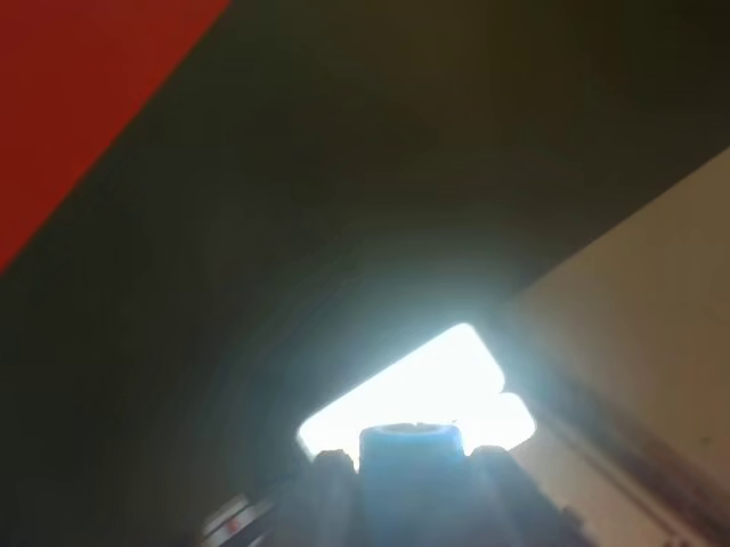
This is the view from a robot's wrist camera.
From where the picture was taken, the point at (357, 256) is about 852 mm away.
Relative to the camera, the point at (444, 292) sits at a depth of 935 mm.
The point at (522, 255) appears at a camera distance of 950 mm.
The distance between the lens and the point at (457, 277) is 928 mm.
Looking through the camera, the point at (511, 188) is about 869 mm away.
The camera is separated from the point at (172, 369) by 891 mm.
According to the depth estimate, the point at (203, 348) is 886 mm from the camera.
